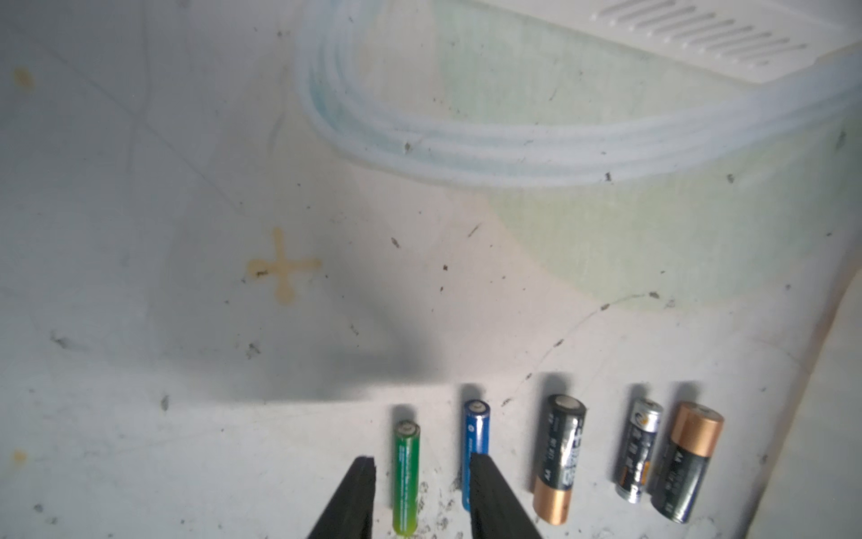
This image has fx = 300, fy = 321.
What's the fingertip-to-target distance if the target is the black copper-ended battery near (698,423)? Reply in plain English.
Straight-line range from the fingertips to the black copper-ended battery near (698,423): 11.9 cm.

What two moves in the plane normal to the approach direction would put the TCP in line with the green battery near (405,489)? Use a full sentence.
The planar move that aligns the end effector with the green battery near (405,489) is 0.6 cm to the left and 2.9 cm down.

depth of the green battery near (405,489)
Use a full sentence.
The green battery near (405,489) appears at a camera distance of 11.6 cm.

